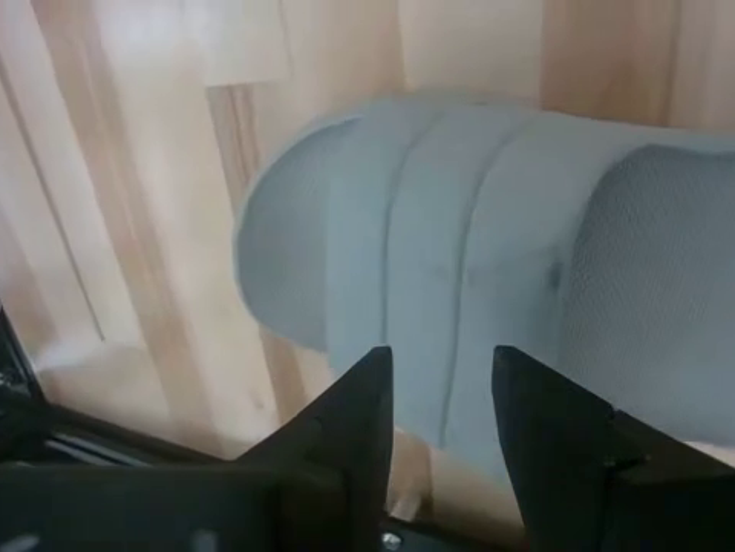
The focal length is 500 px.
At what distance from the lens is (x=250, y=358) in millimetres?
260

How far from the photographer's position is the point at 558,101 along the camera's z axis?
0.476 ft

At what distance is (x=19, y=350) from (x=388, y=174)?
1.218 ft

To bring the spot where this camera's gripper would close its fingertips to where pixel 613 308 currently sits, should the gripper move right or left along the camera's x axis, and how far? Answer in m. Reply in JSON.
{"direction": "right", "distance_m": 0.053}

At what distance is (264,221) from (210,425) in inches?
6.80

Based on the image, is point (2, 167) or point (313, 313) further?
point (2, 167)

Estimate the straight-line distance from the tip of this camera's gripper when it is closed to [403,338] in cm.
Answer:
2.9

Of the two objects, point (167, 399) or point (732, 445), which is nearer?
point (732, 445)

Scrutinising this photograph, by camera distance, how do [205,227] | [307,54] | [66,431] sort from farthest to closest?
1. [66,431]
2. [205,227]
3. [307,54]

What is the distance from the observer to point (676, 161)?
0.114m

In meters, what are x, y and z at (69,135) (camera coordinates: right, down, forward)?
(-0.146, -0.069, 0.252)

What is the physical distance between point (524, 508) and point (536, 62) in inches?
4.76

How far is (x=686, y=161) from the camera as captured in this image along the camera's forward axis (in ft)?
0.372

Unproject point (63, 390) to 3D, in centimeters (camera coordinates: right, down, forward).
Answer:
(-22.2, 8.4, 37.5)

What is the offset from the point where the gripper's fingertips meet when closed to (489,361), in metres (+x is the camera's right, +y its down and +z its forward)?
(0.013, 0.002, 0.011)

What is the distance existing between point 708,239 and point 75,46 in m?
0.256

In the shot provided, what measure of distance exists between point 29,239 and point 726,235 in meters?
0.349

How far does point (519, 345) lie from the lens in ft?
0.369

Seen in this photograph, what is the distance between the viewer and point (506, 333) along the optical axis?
0.373 feet

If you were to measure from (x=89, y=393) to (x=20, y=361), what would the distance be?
0.234 feet

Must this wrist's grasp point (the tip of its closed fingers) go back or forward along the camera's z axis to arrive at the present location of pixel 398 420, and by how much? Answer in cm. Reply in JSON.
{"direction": "forward", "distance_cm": 4.2}

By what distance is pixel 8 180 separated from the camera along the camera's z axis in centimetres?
29.2

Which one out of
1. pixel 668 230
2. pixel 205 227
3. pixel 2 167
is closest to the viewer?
pixel 668 230

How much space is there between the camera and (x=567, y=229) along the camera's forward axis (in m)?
0.098

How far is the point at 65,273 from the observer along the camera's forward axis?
0.308 meters

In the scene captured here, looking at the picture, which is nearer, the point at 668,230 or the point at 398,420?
the point at 668,230

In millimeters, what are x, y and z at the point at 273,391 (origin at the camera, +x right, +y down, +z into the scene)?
(-49, 61, 263)
